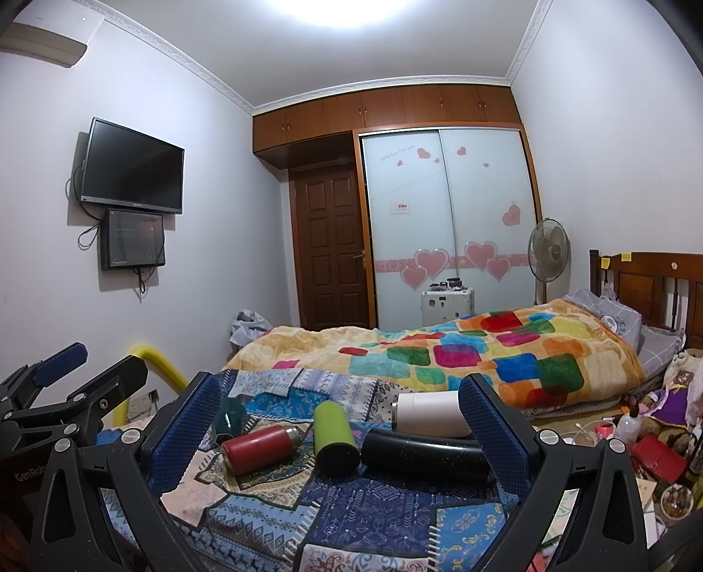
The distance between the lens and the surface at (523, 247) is 2.03 m.
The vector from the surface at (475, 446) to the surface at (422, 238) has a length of 2.06 m.
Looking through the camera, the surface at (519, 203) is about 2.01 m away.
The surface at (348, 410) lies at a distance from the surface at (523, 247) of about 2.07 m.
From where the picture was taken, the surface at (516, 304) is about 2.07 m away.
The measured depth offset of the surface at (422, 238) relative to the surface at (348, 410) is 1.55 m.
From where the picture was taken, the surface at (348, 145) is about 2.53 m away.
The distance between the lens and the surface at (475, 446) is 0.30 m.
